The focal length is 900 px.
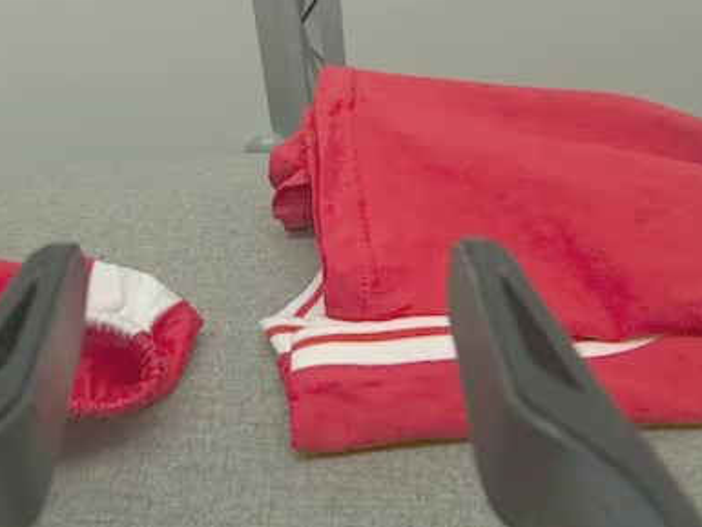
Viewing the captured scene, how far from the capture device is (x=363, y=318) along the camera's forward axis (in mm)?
275

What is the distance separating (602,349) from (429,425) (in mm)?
59

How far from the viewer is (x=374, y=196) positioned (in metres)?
0.31

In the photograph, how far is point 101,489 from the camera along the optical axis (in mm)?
244

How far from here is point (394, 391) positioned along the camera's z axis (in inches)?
9.85

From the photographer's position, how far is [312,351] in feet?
0.85

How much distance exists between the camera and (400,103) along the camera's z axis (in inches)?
13.53

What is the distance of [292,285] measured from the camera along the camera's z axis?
321 mm

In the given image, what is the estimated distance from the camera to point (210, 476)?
0.25 m

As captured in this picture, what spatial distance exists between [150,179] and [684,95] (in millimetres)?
445

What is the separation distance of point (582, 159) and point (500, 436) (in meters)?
0.23

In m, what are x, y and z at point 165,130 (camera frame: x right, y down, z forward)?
(-0.152, -0.108, 0.714)

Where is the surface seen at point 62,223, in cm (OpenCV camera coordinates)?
(-12.5, -1.7, 37.8)

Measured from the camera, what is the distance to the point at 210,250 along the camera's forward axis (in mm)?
346

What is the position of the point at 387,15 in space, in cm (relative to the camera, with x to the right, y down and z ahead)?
(2.6, -18.6, 66.9)
